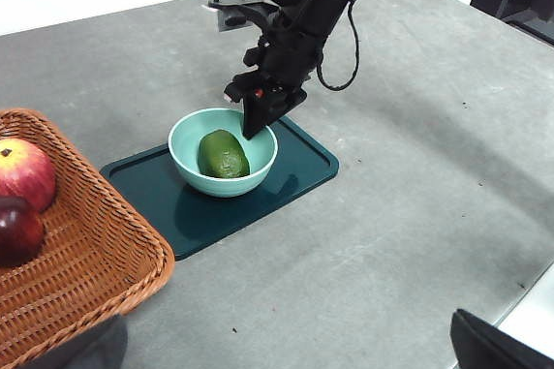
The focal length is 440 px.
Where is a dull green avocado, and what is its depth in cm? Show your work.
Pixel: (223, 154)
Endpoints: (199, 153), (244, 153)
Size in the image = 244 - 199 = 45 px
Physical size: about 5.3 cm
Distance = focal length * physical size / size in the image = 440 * 5.3 / 45 = 51.8 cm
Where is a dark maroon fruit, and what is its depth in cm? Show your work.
Pixel: (6, 230)
Endpoints: (9, 197), (9, 267)
Size in the image = 267 - 197 = 70 px
Physical size: about 6.6 cm
Distance = focal length * physical size / size in the image = 440 * 6.6 / 70 = 41.5 cm
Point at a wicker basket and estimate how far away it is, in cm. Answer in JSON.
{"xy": [80, 266], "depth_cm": 42.7}
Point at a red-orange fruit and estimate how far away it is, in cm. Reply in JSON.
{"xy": [14, 172], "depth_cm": 41.3}
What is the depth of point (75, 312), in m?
0.40
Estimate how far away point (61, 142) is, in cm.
46.1
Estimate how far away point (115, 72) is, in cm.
67.2
